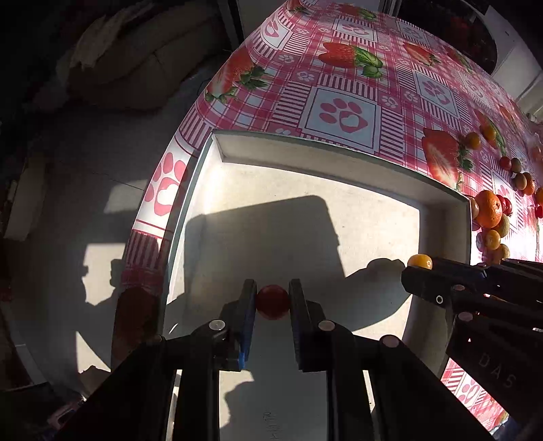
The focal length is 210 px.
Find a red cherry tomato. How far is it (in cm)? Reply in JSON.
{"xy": [272, 303], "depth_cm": 11.5}
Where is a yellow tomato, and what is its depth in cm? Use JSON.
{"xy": [420, 261], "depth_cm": 11.5}
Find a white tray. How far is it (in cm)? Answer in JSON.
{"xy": [326, 149], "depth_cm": 13.0}
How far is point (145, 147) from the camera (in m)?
0.844
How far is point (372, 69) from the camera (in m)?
0.185
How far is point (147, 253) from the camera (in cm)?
13.4
